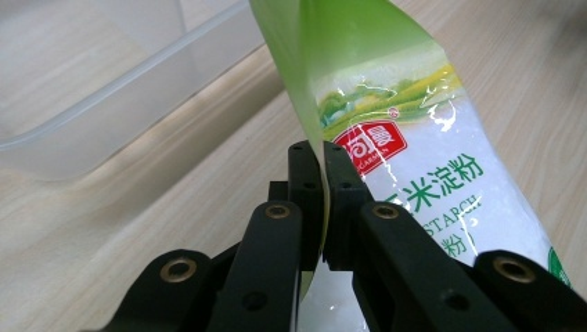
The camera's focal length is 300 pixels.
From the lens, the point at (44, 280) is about 12 cm away.
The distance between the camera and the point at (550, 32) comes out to 26 cm.
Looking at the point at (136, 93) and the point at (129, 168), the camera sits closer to the point at (136, 93).
